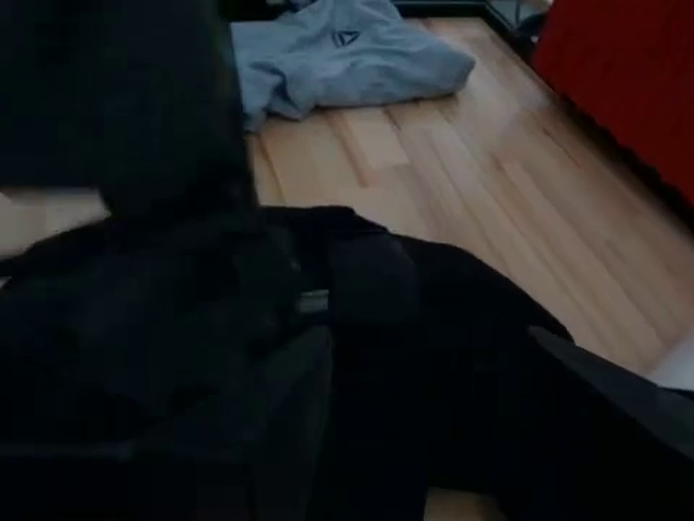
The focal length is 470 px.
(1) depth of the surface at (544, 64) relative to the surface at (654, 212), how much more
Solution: About 69 mm.
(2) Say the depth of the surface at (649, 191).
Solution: About 476 mm from the camera.
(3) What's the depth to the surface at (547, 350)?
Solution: 88 mm or so.
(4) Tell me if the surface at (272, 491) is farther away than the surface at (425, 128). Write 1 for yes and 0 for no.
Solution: 0
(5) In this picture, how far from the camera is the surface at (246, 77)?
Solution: About 450 mm.
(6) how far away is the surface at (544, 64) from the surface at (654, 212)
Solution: That's roughly 209 mm.
